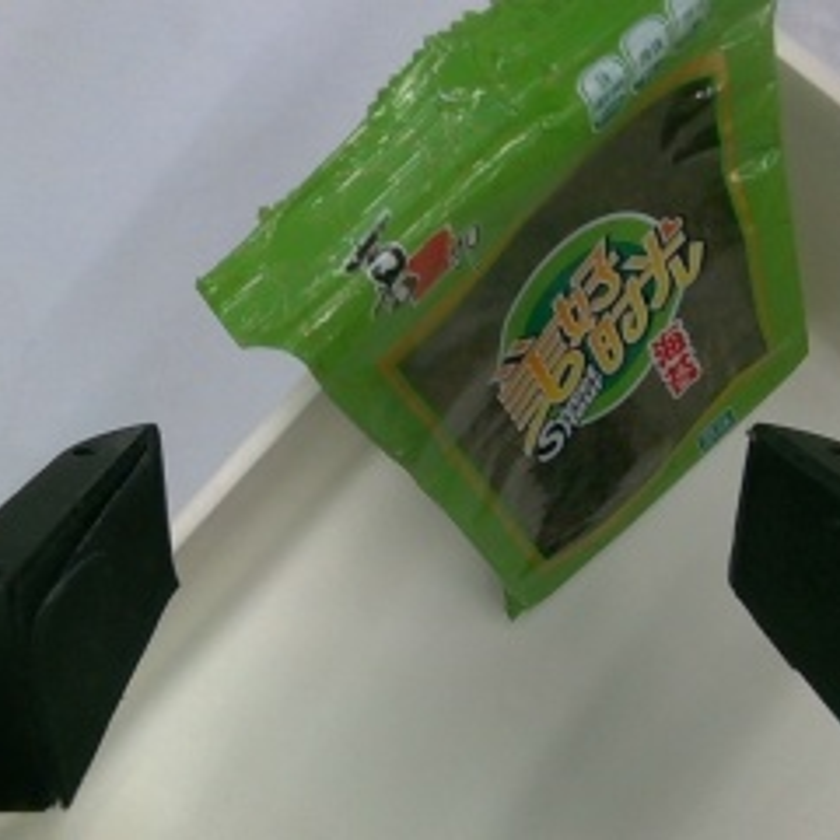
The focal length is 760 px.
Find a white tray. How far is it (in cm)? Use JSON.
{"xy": [351, 708], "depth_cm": 23.3}
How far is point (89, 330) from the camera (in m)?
0.248
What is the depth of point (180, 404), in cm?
24.5
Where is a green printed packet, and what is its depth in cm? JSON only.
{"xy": [516, 271], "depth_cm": 14.3}
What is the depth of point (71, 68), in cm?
25.2
